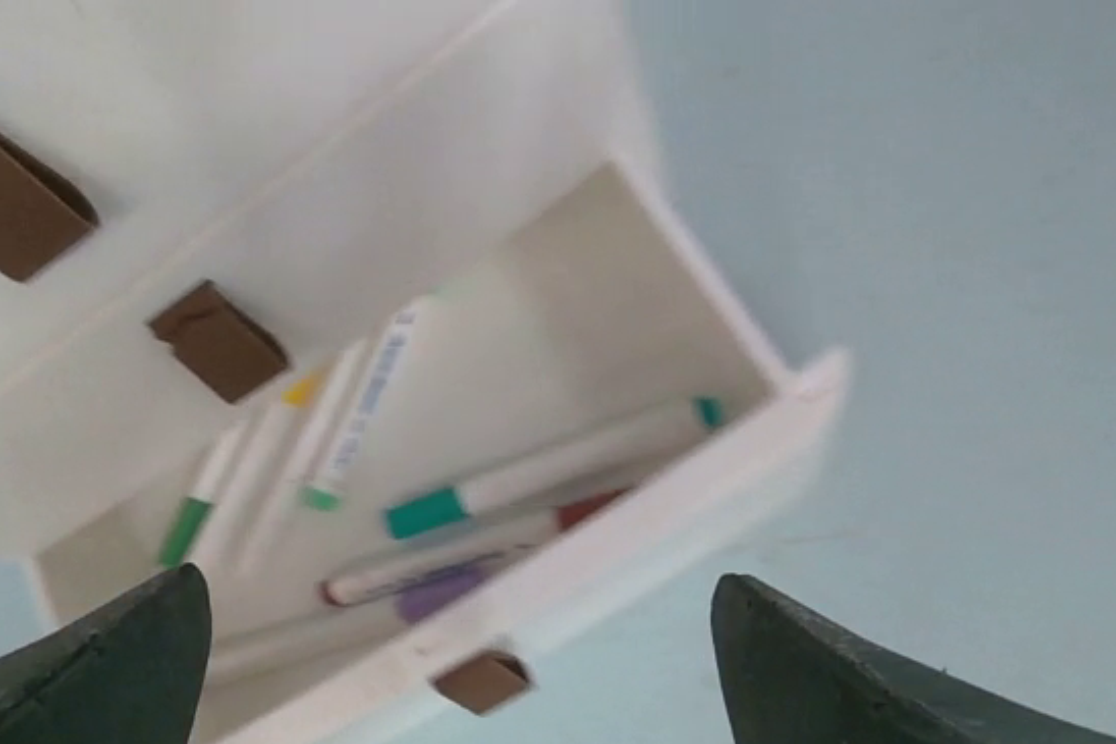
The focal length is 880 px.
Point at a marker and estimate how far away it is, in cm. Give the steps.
Position in the image: (673, 427)
Opposite edges: (390, 530), (721, 409)
Span in the image = sqrt((721 - 390)**2 + (530 - 409)**2) = 352 px
Actual span ~ 12.5 cm
Distance = focal length * actual span / span in the image = 880 * 12.5 / 352 = 31.2 cm
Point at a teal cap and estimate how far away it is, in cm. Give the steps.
Position in the image: (432, 510)
Opposite edges: (387, 526), (460, 502)
Span in the image = sqrt((460 - 387)**2 + (526 - 502)**2) = 77 px
Actual span ~ 2.9 cm
Distance = focal length * actual span / span in the image = 880 * 2.9 / 77 = 33.1 cm
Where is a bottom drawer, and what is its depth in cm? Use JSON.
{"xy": [589, 327], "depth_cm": 32.1}
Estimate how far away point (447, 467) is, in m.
0.328
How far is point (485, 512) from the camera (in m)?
0.312
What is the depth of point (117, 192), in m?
0.181
